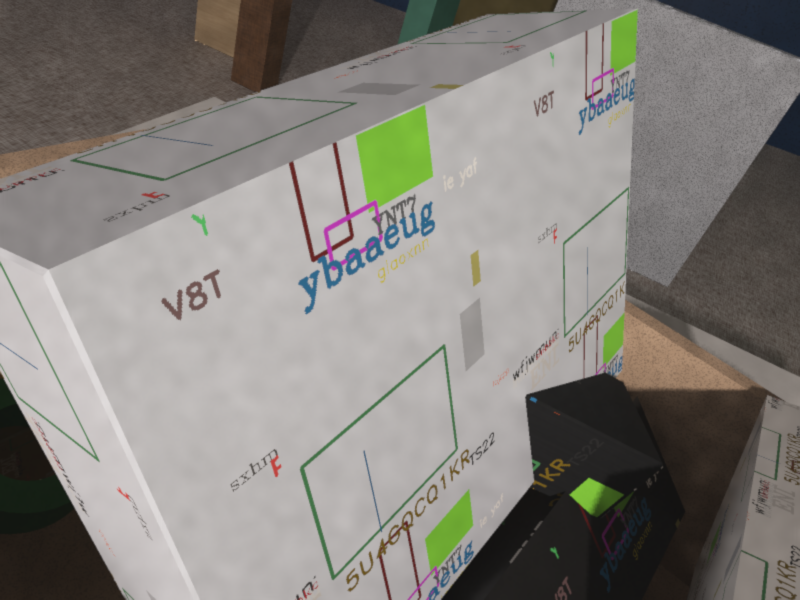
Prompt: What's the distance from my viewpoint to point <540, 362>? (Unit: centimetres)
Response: About 21.8 centimetres from the camera.

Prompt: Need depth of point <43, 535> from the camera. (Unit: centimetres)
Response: It's 26.9 centimetres away.

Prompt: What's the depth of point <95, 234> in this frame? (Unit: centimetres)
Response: The depth is 9.7 centimetres.

